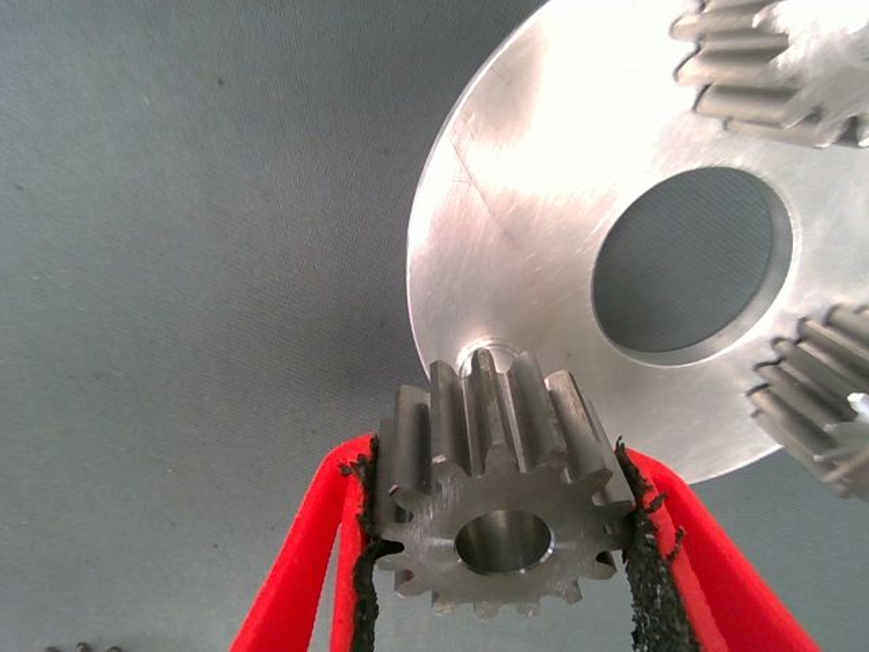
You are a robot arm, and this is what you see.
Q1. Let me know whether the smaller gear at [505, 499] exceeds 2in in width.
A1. no

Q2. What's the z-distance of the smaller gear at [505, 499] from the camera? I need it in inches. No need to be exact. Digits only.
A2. 3

